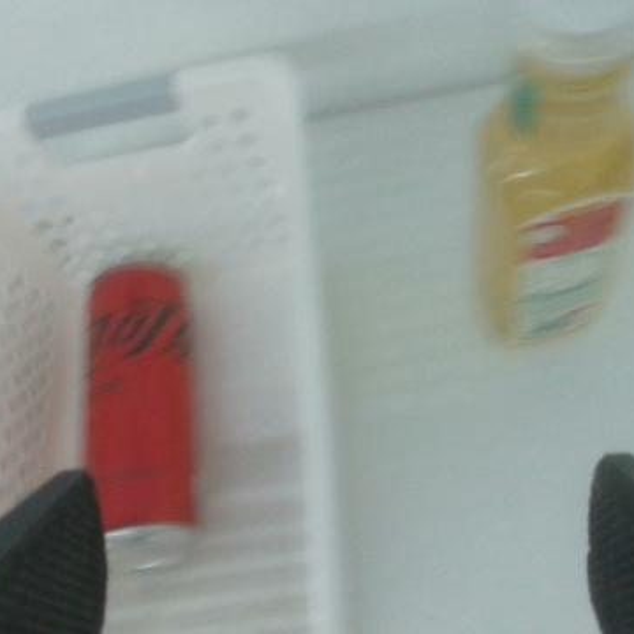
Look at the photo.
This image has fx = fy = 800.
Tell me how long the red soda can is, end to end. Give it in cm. 15.3 cm.
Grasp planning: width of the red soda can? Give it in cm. 4.8 cm.
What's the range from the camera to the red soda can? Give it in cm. 36.6 cm.
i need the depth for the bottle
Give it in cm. 28.9 cm.
